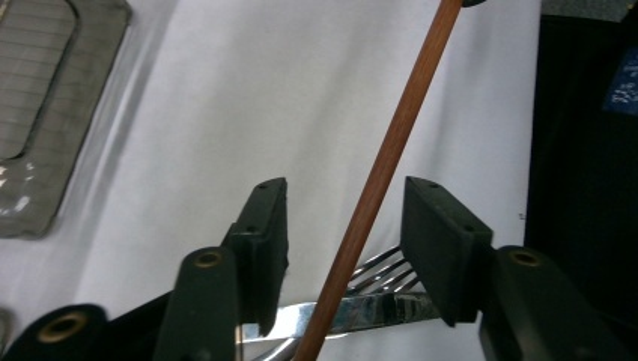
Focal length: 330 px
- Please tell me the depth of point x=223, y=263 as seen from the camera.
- Roughly 6.5 centimetres.
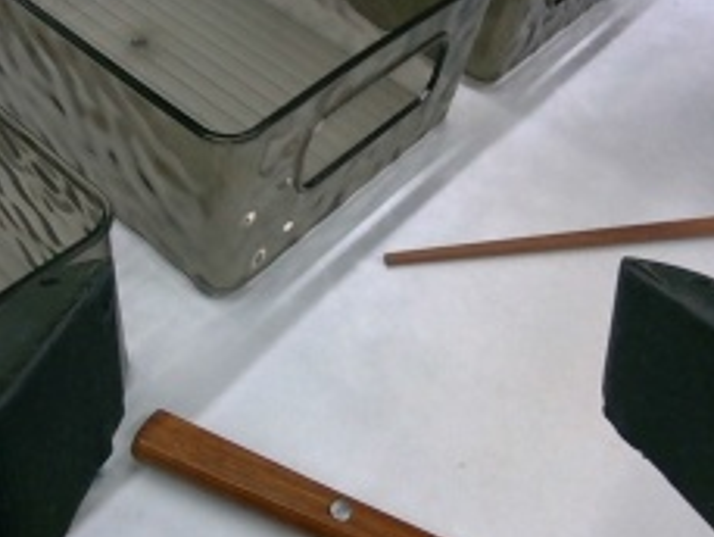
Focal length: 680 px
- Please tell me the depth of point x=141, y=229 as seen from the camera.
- Roughly 23.6 centimetres.
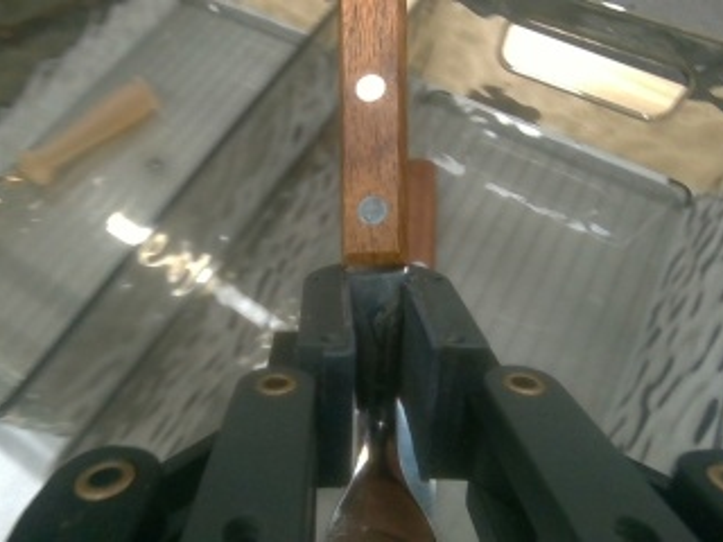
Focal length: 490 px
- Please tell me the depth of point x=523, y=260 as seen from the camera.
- Roughly 24.5 centimetres.
